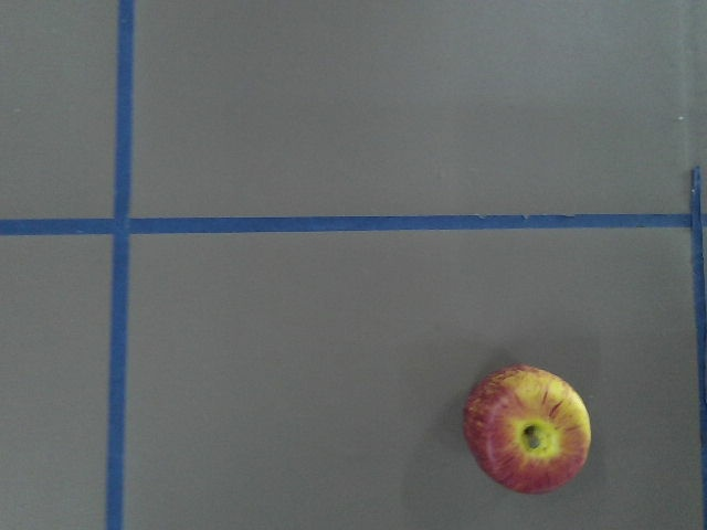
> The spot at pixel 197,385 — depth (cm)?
32.7 cm
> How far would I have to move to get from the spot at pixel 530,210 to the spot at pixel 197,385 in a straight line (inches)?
9.4 in
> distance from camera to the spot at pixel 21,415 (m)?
0.315 m
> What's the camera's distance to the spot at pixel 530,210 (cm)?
36.0 cm
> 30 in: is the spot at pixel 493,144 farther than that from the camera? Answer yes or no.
No
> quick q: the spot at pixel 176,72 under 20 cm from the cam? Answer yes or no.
No
